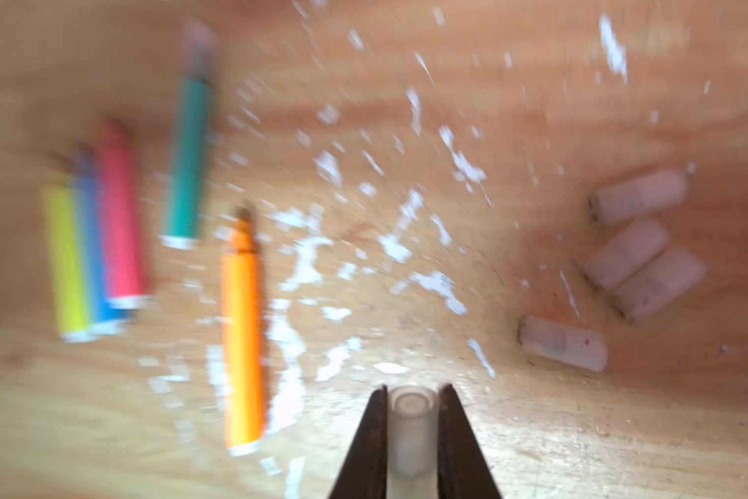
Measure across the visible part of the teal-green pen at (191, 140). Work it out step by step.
Physical size ≈ 14.1 cm
Endpoints: (177, 248), (206, 26)
Size in pixels = √((206 - 177)² + (248 - 26)²) = 224 px
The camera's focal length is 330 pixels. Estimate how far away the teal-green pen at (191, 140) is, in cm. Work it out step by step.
Distance from the camera = focal length · physical size / size in pixels = 330 · 14.1 / 224 = 20.8 cm
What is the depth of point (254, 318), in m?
0.188
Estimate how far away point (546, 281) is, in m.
0.161
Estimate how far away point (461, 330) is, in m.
0.167
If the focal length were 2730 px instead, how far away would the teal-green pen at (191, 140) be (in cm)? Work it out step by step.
Distance from the camera = focal length · physical size / size in pixels = 2730 · 14.1 / 224 = 171.8 cm
